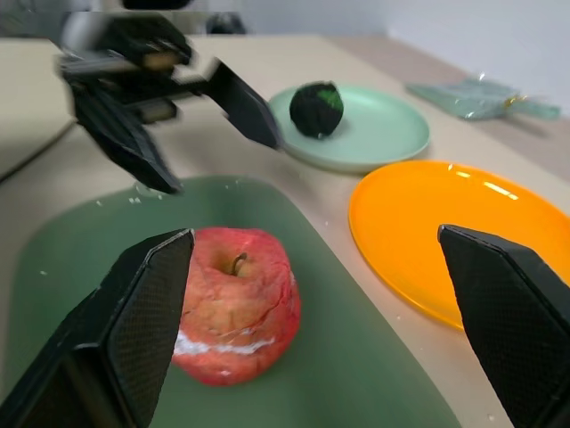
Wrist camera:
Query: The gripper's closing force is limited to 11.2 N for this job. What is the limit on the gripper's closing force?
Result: The closing force is limited to 11.2 N.
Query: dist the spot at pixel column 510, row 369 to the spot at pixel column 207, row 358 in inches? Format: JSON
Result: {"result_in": 5.1}
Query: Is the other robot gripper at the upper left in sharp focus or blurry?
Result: Blurry
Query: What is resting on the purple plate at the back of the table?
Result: The plate at the back is pale green, not purple; a dark, roundish object is on it.
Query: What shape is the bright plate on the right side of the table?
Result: The bright plate is round.
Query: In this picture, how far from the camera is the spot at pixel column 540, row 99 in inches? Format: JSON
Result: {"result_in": 21.2}
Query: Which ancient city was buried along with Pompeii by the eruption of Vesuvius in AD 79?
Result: Herculaneum
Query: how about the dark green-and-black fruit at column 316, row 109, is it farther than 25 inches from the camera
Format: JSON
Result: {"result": false}
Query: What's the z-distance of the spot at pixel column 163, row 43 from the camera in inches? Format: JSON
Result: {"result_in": 7.6}
